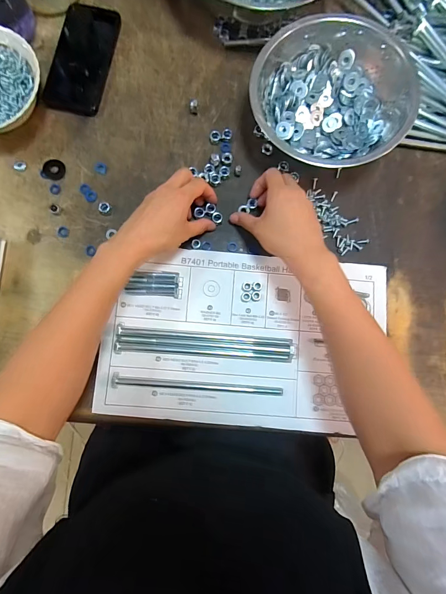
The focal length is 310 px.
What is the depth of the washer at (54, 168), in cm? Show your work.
Edges: (41, 170), (66, 170)
Physical size: about 3.5 cm
Size in the image = 66 - 41 = 25 px
Depth = focal length * physical size / size in the image = 310 * 3.5 / 25 = 43.4 cm
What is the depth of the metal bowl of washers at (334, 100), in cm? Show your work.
Edges: (248, 91), (420, 91)
Physical size: about 23.4 cm
Size in the image = 420 - 248 = 172 px
Depth = focal length * physical size / size in the image = 310 * 23.4 / 172 = 42.2 cm
